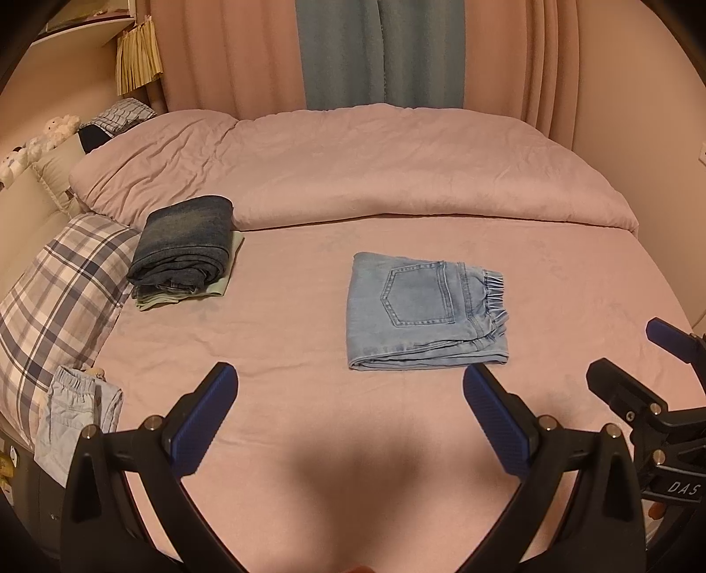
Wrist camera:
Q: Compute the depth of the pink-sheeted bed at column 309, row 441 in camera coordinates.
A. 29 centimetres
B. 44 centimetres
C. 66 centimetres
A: A
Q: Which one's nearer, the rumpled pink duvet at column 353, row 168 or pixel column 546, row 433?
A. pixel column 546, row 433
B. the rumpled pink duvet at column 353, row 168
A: A
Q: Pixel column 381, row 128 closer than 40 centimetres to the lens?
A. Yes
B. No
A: B
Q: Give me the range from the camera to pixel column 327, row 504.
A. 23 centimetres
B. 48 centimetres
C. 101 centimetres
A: A
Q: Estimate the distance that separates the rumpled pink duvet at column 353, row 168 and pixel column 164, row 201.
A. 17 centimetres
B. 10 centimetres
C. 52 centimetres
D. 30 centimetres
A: C
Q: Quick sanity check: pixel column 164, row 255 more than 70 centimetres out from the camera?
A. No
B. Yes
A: A
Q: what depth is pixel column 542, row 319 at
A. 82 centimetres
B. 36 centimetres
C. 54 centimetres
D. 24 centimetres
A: B
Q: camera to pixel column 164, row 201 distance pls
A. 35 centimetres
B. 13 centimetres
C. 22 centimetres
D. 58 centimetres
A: D
